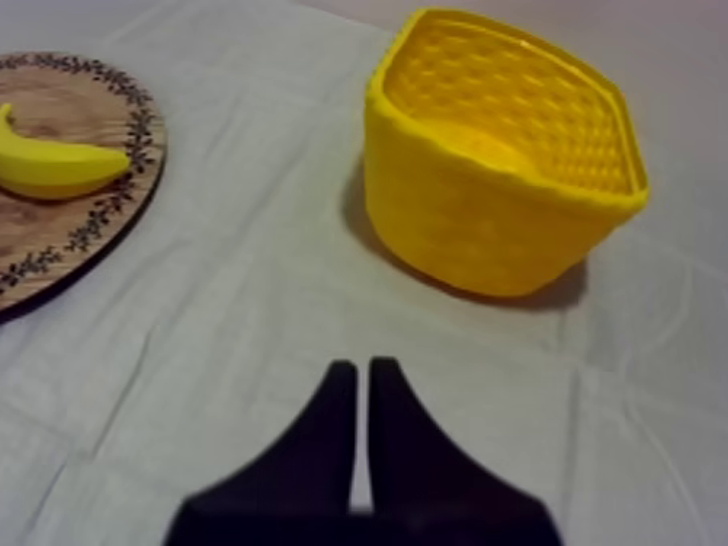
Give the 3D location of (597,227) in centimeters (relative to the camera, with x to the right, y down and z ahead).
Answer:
(13.2, -2.6, 30.0)

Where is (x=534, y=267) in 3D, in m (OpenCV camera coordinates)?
(0.103, -0.003, 0.332)

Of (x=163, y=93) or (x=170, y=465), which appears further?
(x=163, y=93)

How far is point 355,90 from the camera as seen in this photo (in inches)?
19.48

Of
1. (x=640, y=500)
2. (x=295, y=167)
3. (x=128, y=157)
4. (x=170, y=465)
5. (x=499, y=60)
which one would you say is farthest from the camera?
(x=499, y=60)

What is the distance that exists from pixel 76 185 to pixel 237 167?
0.384ft

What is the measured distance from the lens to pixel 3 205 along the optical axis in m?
0.32

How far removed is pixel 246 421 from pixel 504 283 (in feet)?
0.58

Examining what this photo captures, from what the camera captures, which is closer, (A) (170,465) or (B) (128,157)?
(A) (170,465)

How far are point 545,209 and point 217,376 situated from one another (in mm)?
194

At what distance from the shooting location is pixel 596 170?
391 millimetres

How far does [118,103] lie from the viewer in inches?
15.68

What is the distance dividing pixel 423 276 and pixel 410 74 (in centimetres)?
16.8

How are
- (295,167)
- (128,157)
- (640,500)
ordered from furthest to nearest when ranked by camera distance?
(295,167) → (128,157) → (640,500)

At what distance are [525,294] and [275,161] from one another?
20.0 centimetres

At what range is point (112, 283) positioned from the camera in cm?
30.3

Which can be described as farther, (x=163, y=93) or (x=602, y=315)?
(x=163, y=93)

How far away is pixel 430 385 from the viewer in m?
0.31

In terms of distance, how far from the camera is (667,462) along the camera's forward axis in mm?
307

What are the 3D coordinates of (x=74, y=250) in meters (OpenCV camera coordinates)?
(-0.169, -0.013, 0.300)

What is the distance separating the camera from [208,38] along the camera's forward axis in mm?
505

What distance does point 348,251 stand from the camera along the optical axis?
362 mm

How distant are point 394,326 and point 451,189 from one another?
8.8 cm
